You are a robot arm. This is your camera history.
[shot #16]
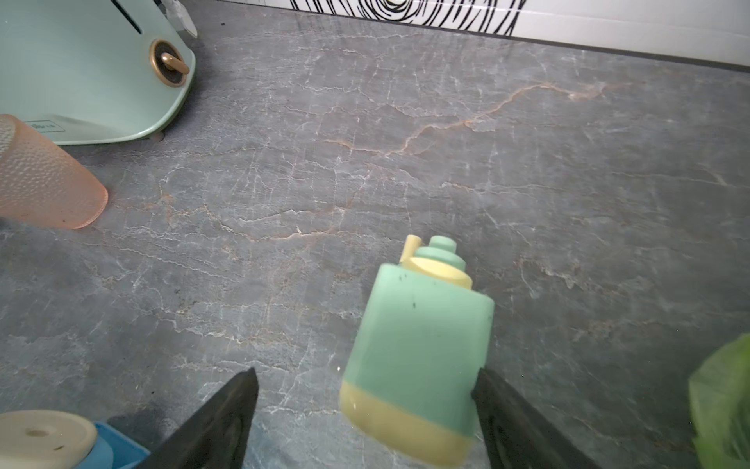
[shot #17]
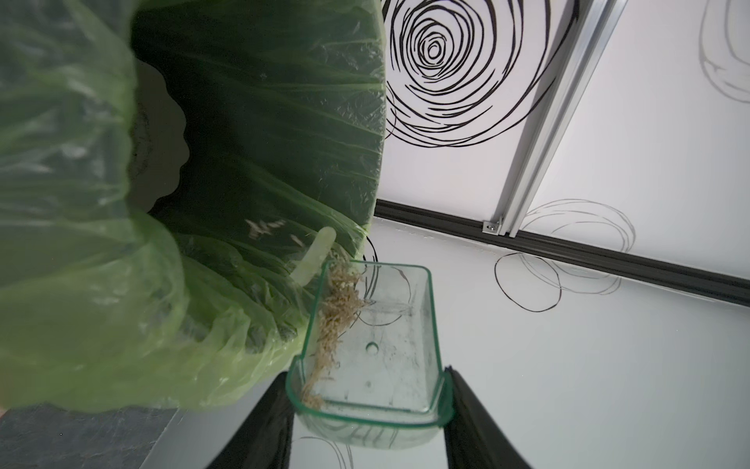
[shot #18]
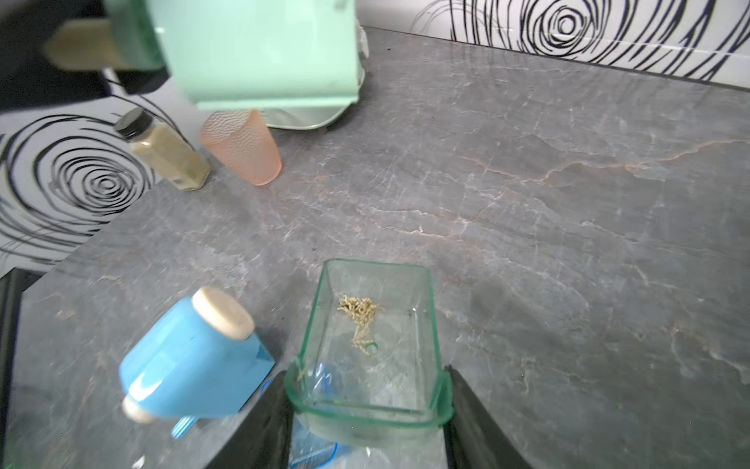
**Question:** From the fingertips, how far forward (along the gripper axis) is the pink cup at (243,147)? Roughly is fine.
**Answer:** The pink cup at (243,147): 245 mm.

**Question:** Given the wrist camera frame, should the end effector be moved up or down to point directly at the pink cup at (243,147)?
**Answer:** Up, in the image.

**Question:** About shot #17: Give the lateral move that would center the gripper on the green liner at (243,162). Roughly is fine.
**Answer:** Close to 124 mm left.

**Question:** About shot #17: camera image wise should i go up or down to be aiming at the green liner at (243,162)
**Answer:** Up, in the camera frame.

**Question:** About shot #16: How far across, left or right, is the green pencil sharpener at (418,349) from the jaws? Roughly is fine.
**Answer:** Close to 20 mm right.

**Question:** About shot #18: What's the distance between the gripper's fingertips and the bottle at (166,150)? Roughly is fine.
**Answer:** Around 397 mm to the bottle at (166,150).

